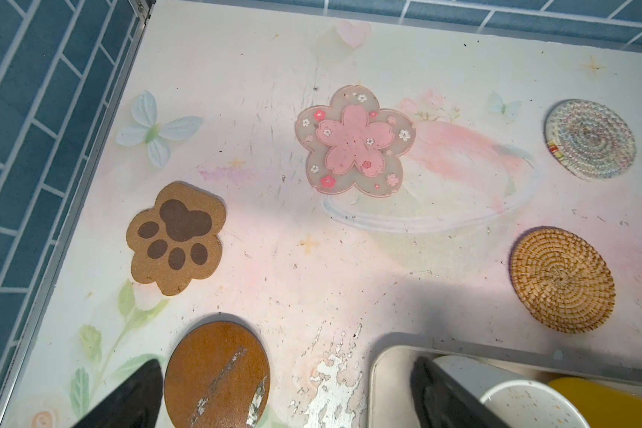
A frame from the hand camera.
1. If an object sitting exactly at the photo's centre swapped places with the scraped brown disc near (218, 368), which way would the scraped brown disc move, left or right?
right
2. Looking at this photo's reflection in a mirror, which side of the picture is the scraped brown disc on, right or left?
right
3. If something struck the rattan coaster near (563, 283) on its left as seen in the photo, would the rattan coaster near (563, 283) move toward the middle or the edge of the frame?
the edge
4. If I flick the rattan coaster near (563, 283) sideways toward whichever left-or-right border of the image is farthest, does it go right or left?
left
5. If you covered the half of the photo that doesn't show the tan paw coaster near (175, 244), which half would stay visible, right or left?
left
